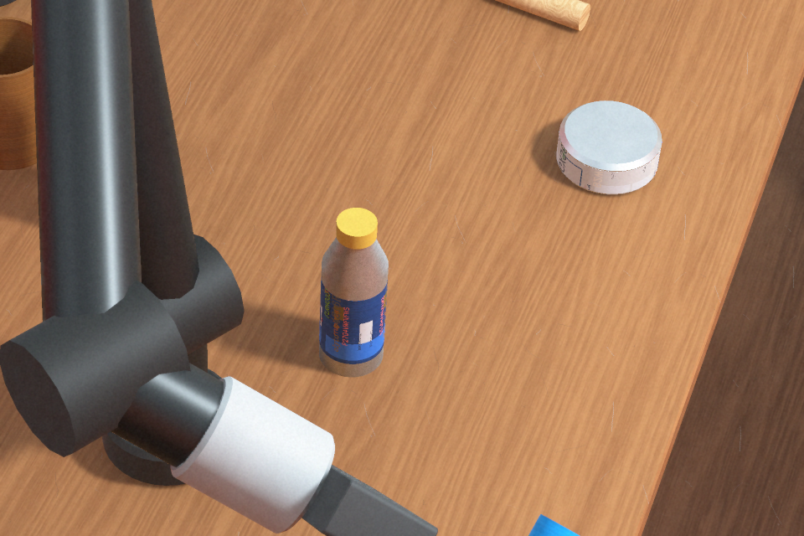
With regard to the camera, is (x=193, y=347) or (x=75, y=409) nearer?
(x=75, y=409)

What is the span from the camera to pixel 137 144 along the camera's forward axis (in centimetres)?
160.7

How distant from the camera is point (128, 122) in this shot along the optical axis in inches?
56.95

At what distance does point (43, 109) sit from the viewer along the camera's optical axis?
1441mm

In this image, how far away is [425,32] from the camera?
2158 millimetres

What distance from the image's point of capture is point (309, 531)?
176.6 centimetres

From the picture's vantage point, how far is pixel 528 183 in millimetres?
2029

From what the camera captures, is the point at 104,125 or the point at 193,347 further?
the point at 193,347

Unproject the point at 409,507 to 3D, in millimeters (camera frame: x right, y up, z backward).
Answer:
(5, -174, -1786)

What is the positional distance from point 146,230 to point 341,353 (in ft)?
0.85

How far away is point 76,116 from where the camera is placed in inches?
56.24

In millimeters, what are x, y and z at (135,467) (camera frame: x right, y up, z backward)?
(-193, -145, -1778)

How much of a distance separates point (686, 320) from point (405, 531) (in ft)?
1.93

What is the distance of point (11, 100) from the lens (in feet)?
6.43

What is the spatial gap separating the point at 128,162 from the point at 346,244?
0.37 meters

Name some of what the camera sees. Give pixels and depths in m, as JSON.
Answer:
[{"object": "bottle", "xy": [353, 296], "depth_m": 1.807}]

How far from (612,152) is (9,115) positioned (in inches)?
19.26

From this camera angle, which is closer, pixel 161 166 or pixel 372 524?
pixel 372 524
